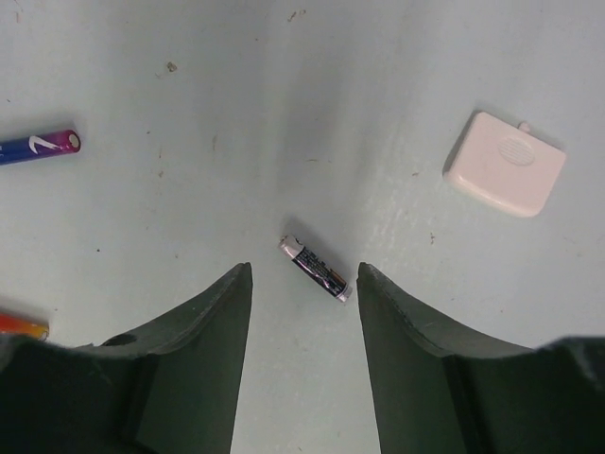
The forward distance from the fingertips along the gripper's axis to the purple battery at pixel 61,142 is 4.8cm.
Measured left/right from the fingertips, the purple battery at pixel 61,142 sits 10.5cm left.
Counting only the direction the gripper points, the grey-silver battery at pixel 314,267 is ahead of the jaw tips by 1.9cm.
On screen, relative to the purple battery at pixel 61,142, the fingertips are lower.
